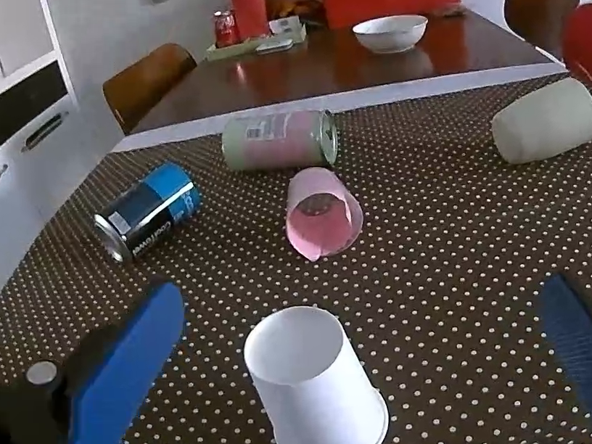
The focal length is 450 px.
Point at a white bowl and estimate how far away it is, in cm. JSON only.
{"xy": [391, 33], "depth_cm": 93.9}
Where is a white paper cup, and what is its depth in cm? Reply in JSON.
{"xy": [320, 403], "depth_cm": 20.2}
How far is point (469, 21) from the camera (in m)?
1.136
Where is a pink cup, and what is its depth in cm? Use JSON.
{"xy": [322, 214], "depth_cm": 41.0}
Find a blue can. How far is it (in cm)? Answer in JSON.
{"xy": [146, 211], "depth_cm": 43.3}
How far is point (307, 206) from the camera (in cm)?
40.5
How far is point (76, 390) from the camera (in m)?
0.065
